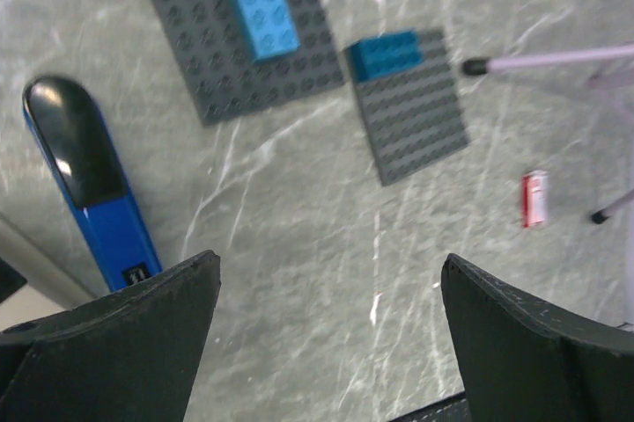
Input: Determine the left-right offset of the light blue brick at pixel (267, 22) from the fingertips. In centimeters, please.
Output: Roughly 4.9 centimeters left.
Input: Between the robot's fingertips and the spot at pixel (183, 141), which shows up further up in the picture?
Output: The spot at pixel (183, 141) is further up in the picture.
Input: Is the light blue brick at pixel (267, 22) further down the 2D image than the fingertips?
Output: No.
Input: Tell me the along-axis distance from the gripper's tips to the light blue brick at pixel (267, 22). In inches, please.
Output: 7.3 inches or so.
